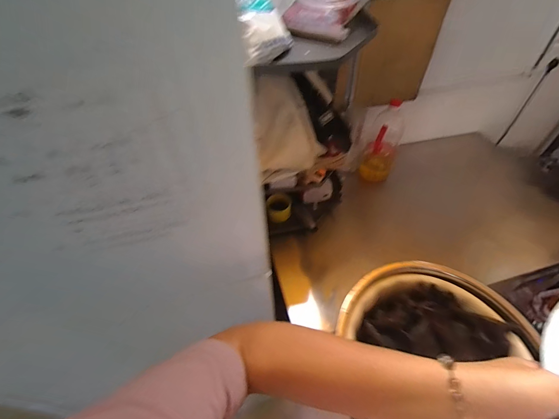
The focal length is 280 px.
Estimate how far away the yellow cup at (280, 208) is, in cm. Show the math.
Edges: (278, 193), (278, 223)
Real size ≈ 8.8 cm
Apparent size = 223 - 193 = 30 px
Distance = focal length * real size / apparent size = 280 * 8.8 / 30 = 82.1 cm
